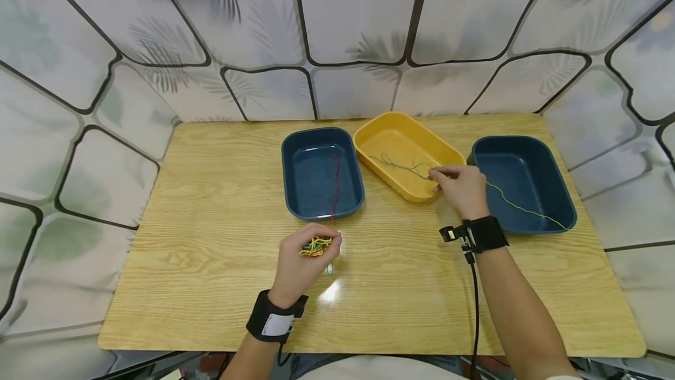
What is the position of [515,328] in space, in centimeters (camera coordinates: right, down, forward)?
(24.8, 21.4, 35.0)

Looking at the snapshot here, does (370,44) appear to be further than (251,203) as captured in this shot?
No

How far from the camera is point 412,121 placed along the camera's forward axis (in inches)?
23.69

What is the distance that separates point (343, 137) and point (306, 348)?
0.482m

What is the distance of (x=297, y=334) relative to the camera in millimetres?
468

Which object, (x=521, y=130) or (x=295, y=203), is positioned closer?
(x=295, y=203)

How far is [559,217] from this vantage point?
1.677 ft

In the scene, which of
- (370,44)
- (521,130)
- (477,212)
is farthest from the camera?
(521,130)

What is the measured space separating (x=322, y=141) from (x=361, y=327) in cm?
44.6

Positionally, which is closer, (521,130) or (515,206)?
(515,206)

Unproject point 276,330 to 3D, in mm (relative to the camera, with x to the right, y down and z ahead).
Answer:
(-82, 214, 347)

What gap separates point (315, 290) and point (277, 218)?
0.193 meters

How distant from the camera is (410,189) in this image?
1.914 feet

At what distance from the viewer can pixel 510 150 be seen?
614 millimetres

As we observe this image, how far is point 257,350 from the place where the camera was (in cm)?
34.6

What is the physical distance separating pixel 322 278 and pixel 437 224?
0.912ft

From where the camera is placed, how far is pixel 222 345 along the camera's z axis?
47.4cm

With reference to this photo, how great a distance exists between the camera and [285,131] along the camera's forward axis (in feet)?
2.268

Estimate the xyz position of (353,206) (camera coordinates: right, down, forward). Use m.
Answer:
(0.038, 0.043, 0.575)

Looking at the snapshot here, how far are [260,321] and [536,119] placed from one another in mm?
817

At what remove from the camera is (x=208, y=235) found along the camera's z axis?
1.851 feet

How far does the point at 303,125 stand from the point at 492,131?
50.1 cm

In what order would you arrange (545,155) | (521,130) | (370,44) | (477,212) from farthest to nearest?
(521,130) > (545,155) > (370,44) > (477,212)
